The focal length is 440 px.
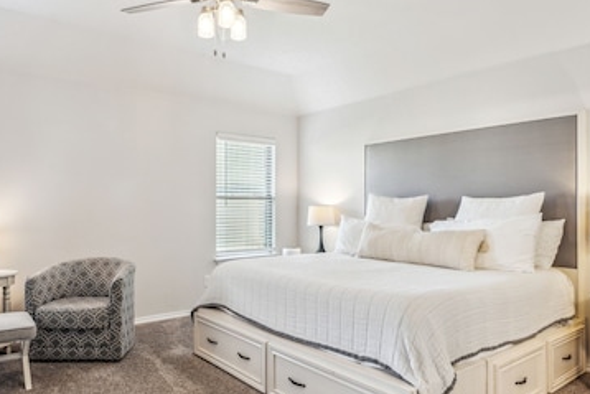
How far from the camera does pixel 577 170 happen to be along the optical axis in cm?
364

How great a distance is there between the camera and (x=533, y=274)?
3230mm

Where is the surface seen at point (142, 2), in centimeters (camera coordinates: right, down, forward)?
(-115, -144, 321)

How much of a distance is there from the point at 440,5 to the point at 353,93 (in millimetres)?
1711

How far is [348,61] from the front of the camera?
4733mm

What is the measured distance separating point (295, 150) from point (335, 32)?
218cm

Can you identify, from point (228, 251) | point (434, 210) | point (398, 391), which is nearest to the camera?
point (398, 391)

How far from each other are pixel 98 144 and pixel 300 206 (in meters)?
2.75

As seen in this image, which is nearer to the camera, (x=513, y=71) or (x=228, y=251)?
(x=513, y=71)

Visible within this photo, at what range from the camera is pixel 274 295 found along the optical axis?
292 cm

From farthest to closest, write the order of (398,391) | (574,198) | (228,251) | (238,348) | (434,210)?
(228,251)
(434,210)
(574,198)
(238,348)
(398,391)

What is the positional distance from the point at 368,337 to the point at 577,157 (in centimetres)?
240

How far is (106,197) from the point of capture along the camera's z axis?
432 cm

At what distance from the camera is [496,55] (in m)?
4.02

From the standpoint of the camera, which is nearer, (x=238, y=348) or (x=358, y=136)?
(x=238, y=348)

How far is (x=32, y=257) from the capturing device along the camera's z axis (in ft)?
12.5

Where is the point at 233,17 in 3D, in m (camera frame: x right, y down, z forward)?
(-0.36, -1.01, 2.50)

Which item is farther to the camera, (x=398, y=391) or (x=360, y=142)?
(x=360, y=142)

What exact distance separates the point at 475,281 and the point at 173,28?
3088mm

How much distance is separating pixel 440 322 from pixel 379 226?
1711 millimetres

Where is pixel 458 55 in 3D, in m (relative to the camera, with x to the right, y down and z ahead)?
(1.41, -1.24, 4.17)

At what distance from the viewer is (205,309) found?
353cm

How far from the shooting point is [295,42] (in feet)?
14.0
